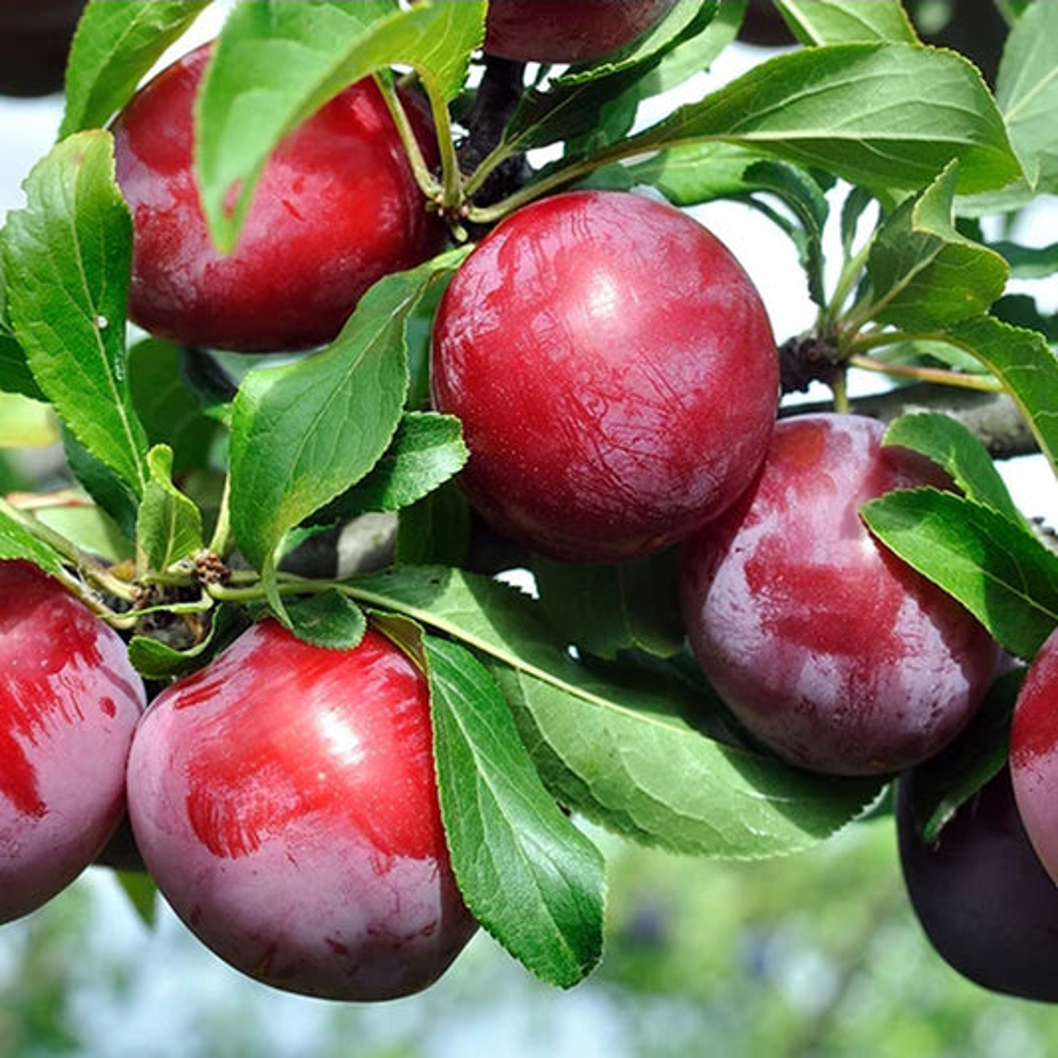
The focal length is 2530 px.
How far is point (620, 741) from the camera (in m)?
0.368
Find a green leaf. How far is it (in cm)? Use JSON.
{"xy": [624, 731], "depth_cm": 36.9}
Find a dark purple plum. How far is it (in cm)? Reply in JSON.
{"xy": [832, 610], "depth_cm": 36.0}
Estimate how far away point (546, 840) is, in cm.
34.2
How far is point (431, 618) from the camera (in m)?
0.360
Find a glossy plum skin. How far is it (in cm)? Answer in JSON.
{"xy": [300, 816], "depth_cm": 33.8}
